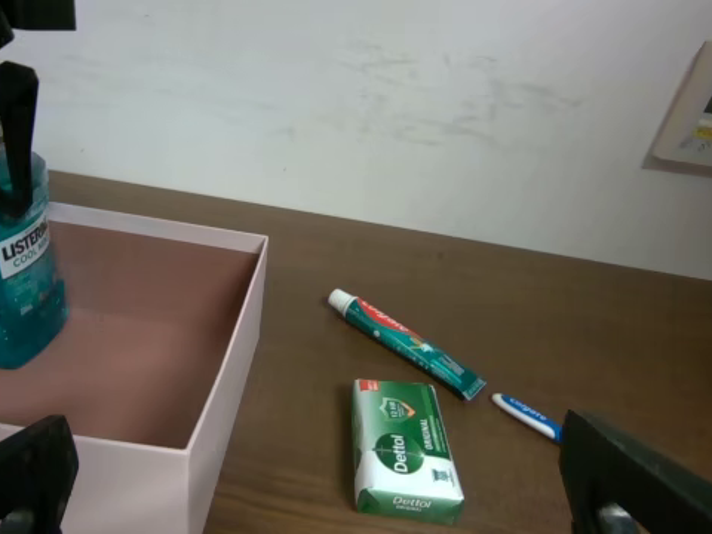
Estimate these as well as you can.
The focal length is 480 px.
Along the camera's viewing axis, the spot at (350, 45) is 532 millimetres out.
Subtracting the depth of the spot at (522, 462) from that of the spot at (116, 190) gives 252 millimetres.
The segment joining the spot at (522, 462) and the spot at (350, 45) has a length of 441 millimetres.
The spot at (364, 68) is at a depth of 544 millimetres.
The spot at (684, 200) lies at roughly 614 millimetres from the camera.
